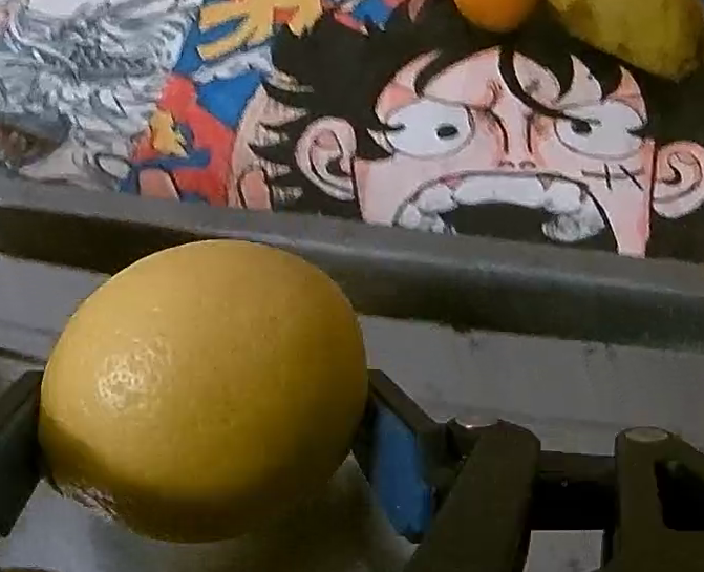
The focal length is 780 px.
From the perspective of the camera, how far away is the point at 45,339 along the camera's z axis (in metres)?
0.202

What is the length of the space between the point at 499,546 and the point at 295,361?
0.174 feet

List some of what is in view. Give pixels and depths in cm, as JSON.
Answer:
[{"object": "yellow lemon", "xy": [205, 389], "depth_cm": 11.3}]

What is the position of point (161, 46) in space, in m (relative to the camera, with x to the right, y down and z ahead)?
(-0.072, -0.092, 0.286)

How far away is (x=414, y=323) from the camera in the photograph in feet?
0.665

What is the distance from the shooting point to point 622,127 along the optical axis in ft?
0.812

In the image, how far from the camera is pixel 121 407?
11.2 centimetres

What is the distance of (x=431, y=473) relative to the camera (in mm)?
102

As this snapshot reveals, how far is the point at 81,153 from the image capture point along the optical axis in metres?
0.247

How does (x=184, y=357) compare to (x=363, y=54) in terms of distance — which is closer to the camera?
(x=184, y=357)

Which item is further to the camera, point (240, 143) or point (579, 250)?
point (240, 143)

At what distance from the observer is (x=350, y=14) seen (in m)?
0.297

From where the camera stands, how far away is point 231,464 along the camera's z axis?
113 mm

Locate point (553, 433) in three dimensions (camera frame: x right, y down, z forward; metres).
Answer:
(0.049, 0.035, 0.182)

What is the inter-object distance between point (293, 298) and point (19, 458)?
49 mm

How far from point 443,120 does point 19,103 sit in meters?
0.155

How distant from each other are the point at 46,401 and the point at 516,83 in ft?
0.655

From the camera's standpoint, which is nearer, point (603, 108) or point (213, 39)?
point (603, 108)
